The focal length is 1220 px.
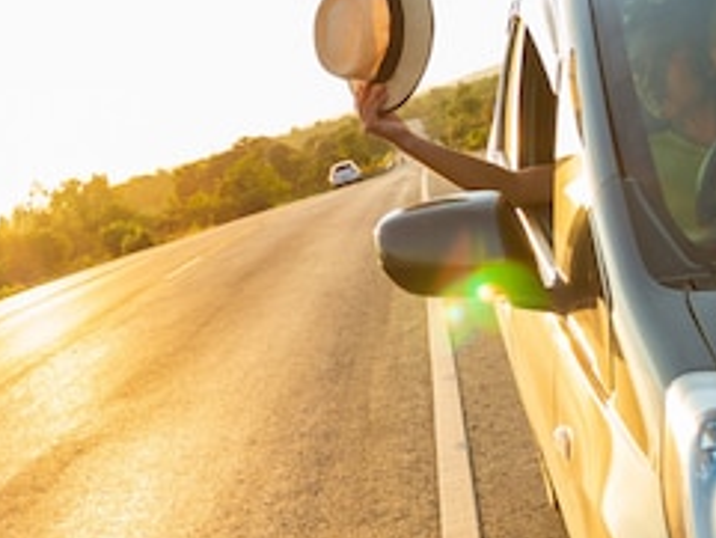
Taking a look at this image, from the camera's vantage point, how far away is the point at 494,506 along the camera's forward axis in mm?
4969

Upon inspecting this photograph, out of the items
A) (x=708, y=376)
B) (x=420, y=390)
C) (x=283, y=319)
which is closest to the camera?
(x=708, y=376)

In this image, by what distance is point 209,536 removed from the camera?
5.44 meters

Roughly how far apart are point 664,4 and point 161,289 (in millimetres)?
16042

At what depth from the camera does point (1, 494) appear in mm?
7150

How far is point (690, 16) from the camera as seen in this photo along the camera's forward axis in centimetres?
273

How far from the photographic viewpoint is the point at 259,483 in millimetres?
6110

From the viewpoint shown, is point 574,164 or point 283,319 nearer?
point 574,164

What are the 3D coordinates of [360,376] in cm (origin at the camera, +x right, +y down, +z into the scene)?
(1, 71, 822)

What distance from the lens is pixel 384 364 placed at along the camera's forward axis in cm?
845

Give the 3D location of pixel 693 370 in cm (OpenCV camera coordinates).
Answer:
(50, 15, 190)

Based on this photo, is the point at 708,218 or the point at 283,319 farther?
the point at 283,319

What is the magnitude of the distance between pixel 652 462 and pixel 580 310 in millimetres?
617

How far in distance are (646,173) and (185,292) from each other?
14.8 m

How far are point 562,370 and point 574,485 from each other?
12.2 inches

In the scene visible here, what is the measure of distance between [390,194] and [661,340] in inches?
1228

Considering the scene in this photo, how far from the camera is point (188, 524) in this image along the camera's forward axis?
5.70 metres

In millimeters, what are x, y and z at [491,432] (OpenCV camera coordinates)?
(641, 795, 6104)

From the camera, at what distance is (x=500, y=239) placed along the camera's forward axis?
2592mm

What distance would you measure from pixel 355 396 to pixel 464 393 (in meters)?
0.84

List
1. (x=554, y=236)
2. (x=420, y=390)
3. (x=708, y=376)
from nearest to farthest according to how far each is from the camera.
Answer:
1. (x=708, y=376)
2. (x=554, y=236)
3. (x=420, y=390)

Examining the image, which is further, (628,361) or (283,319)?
(283,319)

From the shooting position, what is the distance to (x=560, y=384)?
115 inches
